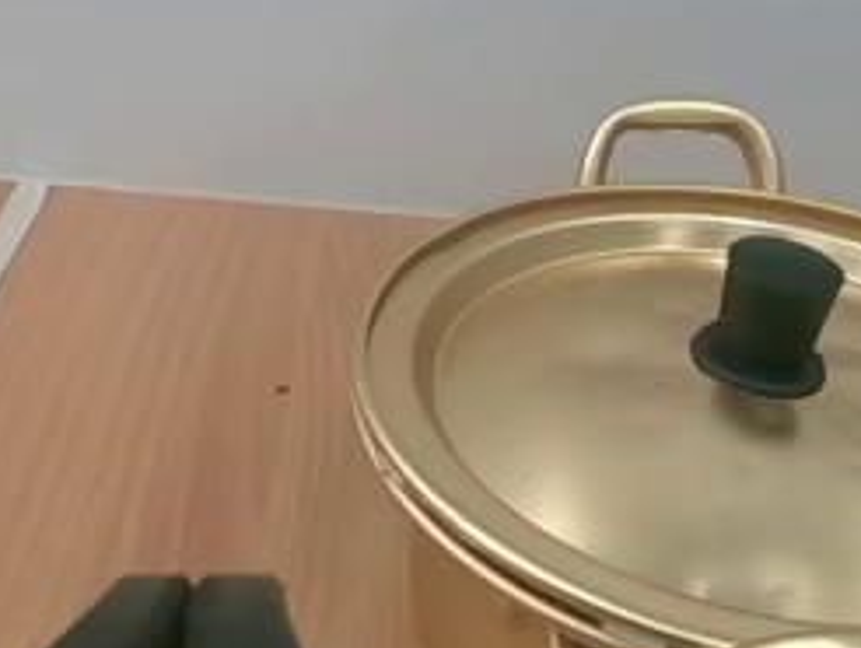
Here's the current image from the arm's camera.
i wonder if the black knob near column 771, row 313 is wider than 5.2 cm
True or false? false
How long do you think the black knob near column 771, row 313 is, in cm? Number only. 3.2
